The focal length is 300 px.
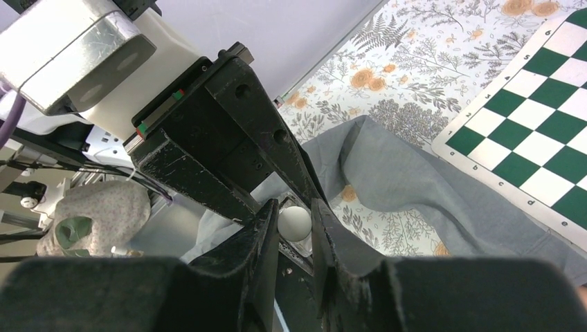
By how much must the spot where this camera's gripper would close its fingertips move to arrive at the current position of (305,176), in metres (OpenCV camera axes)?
(0.006, -0.014, 0.022)

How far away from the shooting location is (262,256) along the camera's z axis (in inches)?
3.08

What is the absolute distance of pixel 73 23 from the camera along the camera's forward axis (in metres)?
0.092

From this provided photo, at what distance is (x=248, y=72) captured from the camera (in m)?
0.140

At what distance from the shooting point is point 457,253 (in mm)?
322

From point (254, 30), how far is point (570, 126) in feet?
1.899

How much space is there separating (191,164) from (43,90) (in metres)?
0.065

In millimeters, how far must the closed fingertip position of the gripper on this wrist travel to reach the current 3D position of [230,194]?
38

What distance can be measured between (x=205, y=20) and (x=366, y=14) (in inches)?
14.10

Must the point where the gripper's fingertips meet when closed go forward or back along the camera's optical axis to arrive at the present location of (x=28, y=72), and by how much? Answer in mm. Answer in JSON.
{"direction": "back", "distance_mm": 58}

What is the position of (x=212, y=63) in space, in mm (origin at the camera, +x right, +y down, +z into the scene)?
(-43, -54, 152)

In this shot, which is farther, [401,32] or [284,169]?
[401,32]

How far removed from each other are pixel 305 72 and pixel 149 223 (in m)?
0.564

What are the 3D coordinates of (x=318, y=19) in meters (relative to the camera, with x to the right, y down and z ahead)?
(0.051, -0.354, 0.703)

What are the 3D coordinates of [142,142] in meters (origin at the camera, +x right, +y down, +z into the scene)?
(-0.072, -0.013, 0.141)

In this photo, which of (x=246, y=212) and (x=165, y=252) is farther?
(x=165, y=252)

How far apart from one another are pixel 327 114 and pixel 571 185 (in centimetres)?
38.8

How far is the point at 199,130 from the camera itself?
0.158 metres

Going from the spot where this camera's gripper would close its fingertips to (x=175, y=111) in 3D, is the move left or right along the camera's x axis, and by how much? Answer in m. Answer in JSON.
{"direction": "left", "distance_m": 0.057}

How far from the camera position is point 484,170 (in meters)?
0.395

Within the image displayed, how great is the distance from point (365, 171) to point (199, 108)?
0.326 m

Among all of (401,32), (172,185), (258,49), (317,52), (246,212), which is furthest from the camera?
(317,52)

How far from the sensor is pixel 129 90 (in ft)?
0.448

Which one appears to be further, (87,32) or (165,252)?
(165,252)

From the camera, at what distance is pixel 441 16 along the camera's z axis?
1.795ft

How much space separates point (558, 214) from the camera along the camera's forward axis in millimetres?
334

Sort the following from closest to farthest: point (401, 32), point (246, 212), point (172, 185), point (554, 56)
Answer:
point (172, 185)
point (246, 212)
point (554, 56)
point (401, 32)
